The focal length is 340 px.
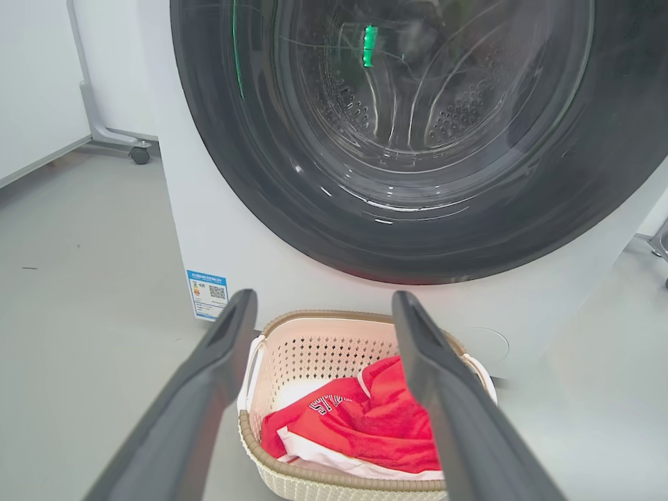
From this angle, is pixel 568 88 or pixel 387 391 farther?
pixel 387 391

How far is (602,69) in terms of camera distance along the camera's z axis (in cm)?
26.1

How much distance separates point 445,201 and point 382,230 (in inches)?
2.81

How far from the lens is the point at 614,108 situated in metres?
0.265

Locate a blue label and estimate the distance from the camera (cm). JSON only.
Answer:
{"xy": [206, 293], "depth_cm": 49.9}

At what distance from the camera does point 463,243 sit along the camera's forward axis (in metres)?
0.346

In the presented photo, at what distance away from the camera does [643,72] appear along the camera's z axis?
0.809ft

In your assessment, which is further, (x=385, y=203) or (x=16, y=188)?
(x=16, y=188)

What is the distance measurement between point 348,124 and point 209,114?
0.460 ft

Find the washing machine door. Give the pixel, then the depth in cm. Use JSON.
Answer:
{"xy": [582, 173], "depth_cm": 29.1}

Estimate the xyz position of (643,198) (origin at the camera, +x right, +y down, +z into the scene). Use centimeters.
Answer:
(30.3, -5.1, 32.5)

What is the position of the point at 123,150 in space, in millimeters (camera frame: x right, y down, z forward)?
(-636, -303, 1022)

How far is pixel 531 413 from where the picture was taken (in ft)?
1.716

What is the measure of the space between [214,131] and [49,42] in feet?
2.913

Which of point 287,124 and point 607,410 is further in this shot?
point 607,410

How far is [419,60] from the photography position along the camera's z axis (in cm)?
32.6

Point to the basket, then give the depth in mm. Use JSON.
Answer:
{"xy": [316, 341], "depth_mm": 442}

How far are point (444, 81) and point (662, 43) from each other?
16.0cm

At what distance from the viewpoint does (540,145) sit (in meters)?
0.307

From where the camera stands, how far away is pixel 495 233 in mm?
333
